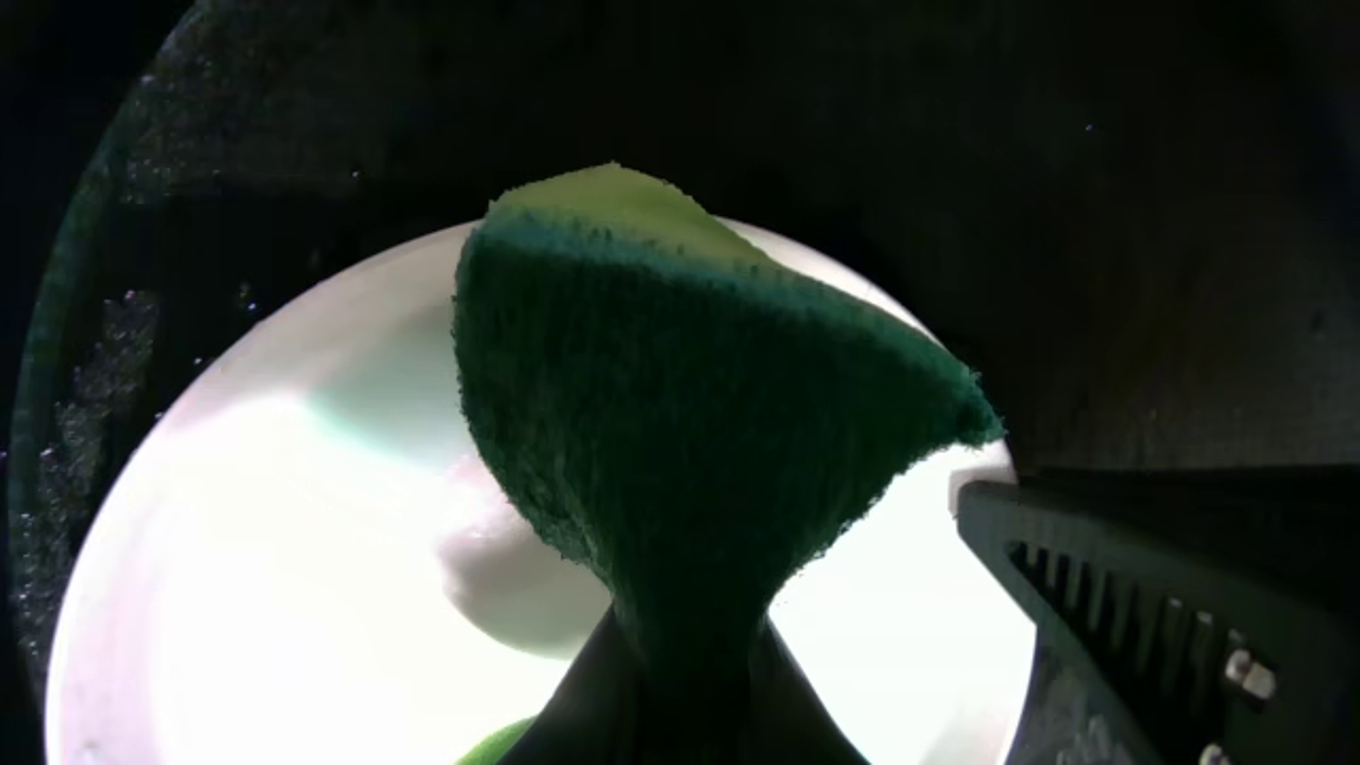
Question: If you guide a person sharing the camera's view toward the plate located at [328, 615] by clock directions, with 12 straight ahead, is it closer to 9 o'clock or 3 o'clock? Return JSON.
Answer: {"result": "9 o'clock"}

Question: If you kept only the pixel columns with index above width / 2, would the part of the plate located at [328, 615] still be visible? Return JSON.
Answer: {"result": "no"}

